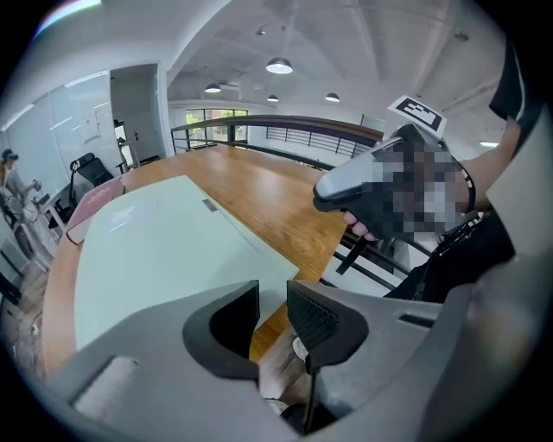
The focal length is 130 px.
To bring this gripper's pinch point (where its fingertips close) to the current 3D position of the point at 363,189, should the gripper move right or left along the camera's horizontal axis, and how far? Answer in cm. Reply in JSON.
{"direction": "right", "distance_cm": 7.8}

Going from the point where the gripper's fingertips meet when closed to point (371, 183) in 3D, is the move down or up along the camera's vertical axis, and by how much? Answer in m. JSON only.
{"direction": "up", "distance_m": 0.087}

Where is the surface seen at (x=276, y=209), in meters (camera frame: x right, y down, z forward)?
(0.004, -0.021, 0.301)

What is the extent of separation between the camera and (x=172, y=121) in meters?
3.465

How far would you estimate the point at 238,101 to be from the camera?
13.974 ft

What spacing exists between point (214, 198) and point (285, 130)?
24.963 ft

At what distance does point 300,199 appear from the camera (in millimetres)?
346

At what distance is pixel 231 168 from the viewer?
48.9 cm

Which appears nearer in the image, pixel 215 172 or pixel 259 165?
pixel 215 172

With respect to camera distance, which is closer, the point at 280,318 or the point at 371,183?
the point at 371,183

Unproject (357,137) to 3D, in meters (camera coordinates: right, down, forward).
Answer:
(0.381, -0.372, 0.481)

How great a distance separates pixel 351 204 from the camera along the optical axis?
133 millimetres

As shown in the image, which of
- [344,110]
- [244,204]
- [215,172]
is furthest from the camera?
[344,110]

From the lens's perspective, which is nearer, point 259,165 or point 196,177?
point 196,177

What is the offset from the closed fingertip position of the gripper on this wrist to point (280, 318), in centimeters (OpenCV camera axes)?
(-0.1, 6.4, 2.1)

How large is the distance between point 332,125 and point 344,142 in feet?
19.662

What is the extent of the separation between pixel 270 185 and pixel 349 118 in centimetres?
645.5

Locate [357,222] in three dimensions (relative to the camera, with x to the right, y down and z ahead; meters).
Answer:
(0.105, 0.005, 0.149)

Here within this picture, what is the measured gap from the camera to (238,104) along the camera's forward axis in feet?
14.691

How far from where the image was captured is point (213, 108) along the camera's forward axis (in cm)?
428.2

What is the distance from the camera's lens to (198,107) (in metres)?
3.815

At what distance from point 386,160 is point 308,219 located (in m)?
0.199

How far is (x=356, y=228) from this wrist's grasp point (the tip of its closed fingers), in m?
0.110

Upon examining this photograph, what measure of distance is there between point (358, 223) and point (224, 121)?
1.332 meters

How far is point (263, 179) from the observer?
432 millimetres

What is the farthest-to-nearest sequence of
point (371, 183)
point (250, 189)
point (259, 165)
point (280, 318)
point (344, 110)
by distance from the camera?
point (344, 110) → point (259, 165) → point (250, 189) → point (280, 318) → point (371, 183)

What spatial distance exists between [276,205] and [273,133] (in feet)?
26.459
